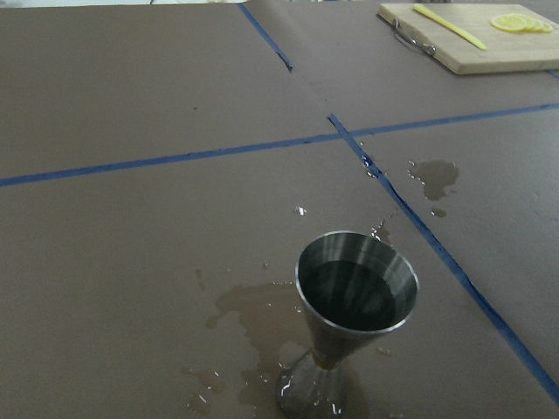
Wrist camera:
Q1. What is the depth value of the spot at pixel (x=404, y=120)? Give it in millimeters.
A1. 464

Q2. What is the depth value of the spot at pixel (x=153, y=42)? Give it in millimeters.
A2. 541

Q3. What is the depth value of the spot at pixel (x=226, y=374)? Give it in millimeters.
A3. 241

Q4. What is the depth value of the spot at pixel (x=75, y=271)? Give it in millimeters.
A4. 281

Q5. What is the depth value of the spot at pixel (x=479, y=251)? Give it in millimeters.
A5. 331

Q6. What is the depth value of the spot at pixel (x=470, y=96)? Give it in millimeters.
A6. 524

